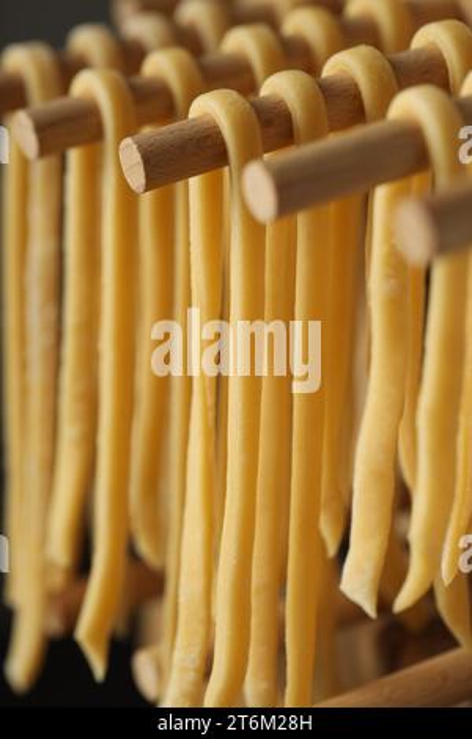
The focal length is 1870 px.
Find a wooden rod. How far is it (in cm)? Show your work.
Pixel: (154, 96)
Endpoints: (16, 137), (375, 30)
Apparent size = √((375 − 16)² + (137 − 30)²) = 375 px
True size ≈ 11.0 cm
Depth = focal length × true size ÷ apparent size = 1870 × 11.0 ÷ 375 = 54.9 cm
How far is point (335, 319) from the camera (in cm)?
54.3
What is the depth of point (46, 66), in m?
0.590
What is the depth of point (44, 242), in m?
0.602
